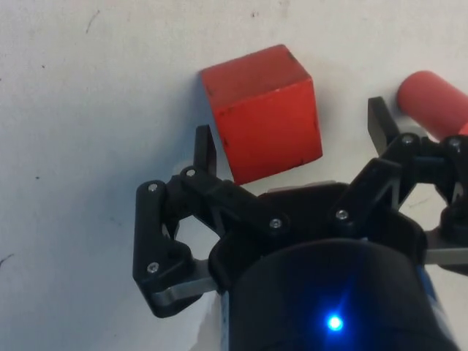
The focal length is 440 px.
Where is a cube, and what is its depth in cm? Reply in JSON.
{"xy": [262, 112], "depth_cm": 21.2}
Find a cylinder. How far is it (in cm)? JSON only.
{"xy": [432, 102], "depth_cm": 25.1}
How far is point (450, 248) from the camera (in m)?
0.145
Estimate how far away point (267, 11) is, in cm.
23.4
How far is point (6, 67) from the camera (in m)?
0.226
